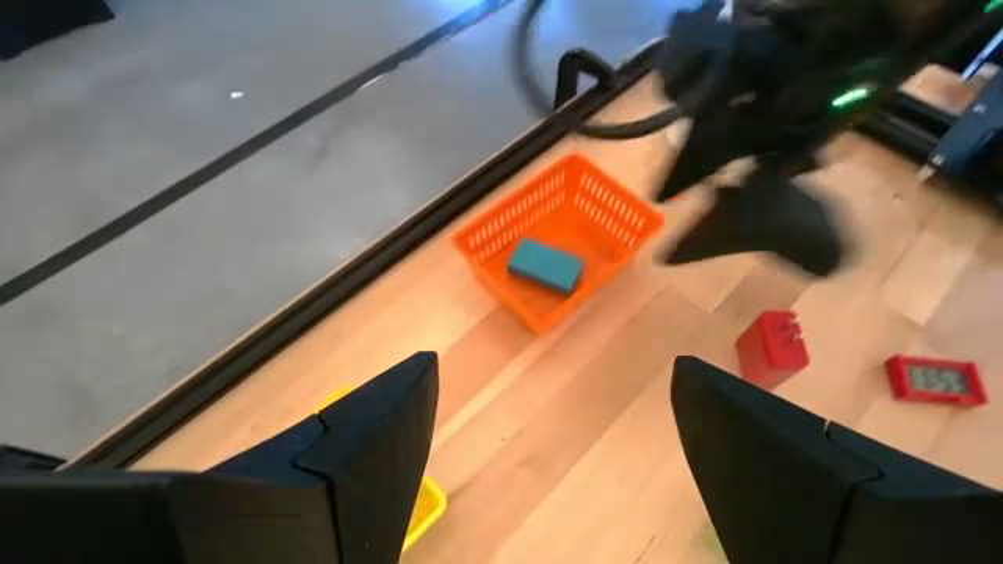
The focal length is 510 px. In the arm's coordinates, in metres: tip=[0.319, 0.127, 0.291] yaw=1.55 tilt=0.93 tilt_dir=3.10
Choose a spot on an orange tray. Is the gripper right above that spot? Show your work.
Orange tray: pixel (561, 243)
Where the gripper would land: (510, 543)
Offset right in the picture ≈ 0.050 m
Offset up in the picture ≈ 0.260 m
Picture right, in the arm's axes = (cos(yaw), sin(yaw)) = (cos(1.55), sin(1.55)) = (0.021, 1.000)
Picture up, in the arm's axes = (-sin(yaw), cos(yaw)) = (-1.000, 0.021)
Move = offset right * picture right + offset up * picture up = 0.050 * (0.021, 1.000) + 0.260 * (-1.000, 0.021) = (-0.259, 0.055) m
New position = tip + move = (0.319, 0.127) + (-0.259, 0.055) = (0.060, 0.182) m
Distance to move = sqrt((-0.259)^2 + 0.055^2) = 0.265 m
Lined up (within 0.02 m)? 0.265 >= 0.02, so no
